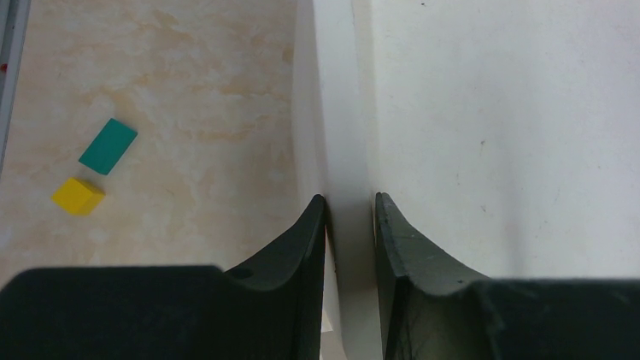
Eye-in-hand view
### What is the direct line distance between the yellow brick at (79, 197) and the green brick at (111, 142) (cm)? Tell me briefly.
Around 5.7 centimetres, point to point.

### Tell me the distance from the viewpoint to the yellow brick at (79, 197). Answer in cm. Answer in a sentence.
I'd estimate 32.7 centimetres.

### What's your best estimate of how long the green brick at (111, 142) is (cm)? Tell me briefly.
5.0 centimetres or so.

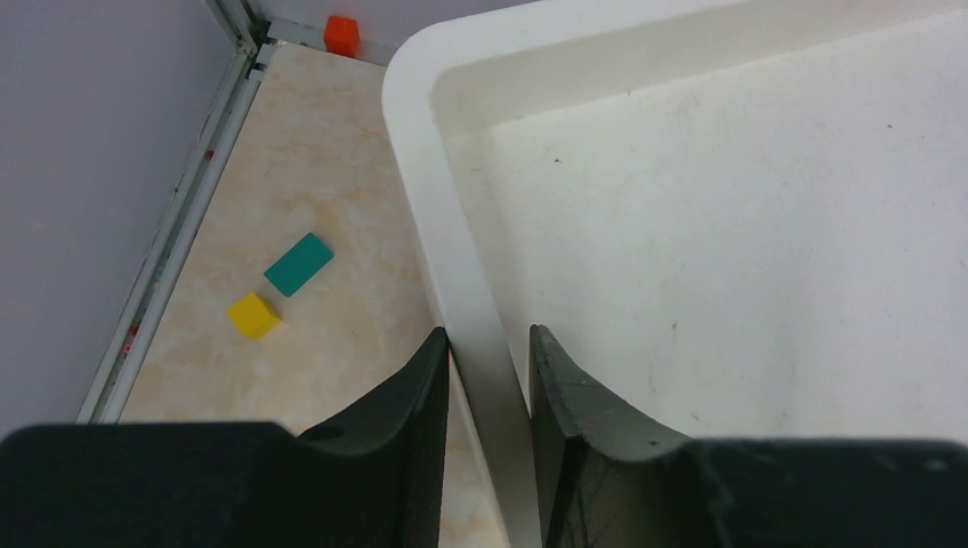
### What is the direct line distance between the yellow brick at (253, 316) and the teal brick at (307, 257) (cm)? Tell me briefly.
Around 6.1 centimetres, point to point.

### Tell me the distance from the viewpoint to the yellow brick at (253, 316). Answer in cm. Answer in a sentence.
I'd estimate 36.7 centimetres.

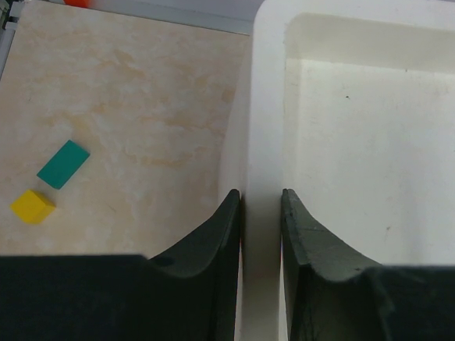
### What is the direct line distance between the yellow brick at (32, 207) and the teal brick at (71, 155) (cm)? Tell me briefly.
Around 6.5 centimetres, point to point.

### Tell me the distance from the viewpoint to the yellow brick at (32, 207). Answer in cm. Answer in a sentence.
I'd estimate 33.6 centimetres.

